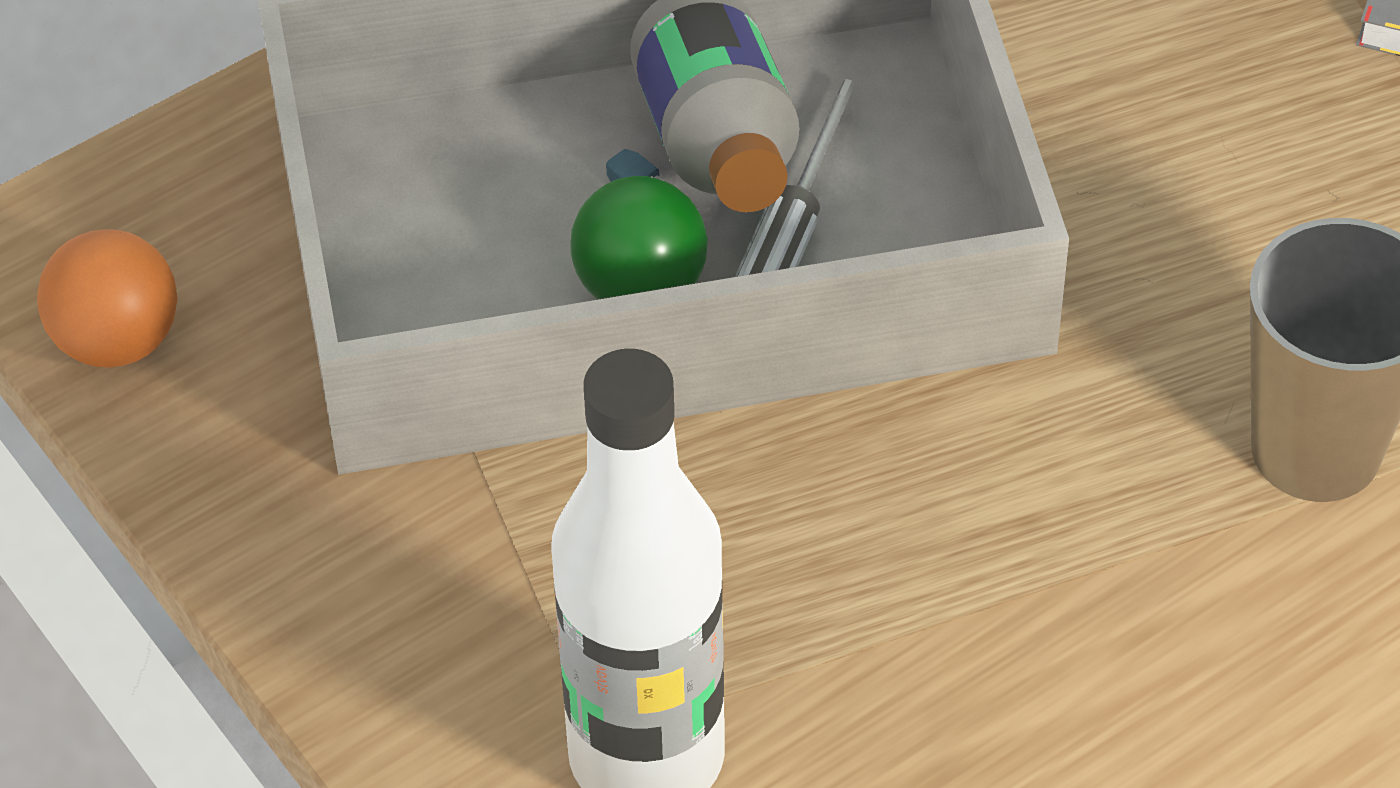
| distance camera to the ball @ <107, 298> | 1.47 m |
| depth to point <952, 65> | 1.58 m |
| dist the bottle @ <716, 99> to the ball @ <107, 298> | 0.26 m |
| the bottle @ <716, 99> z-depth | 1.49 m |
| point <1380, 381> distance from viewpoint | 1.38 m |
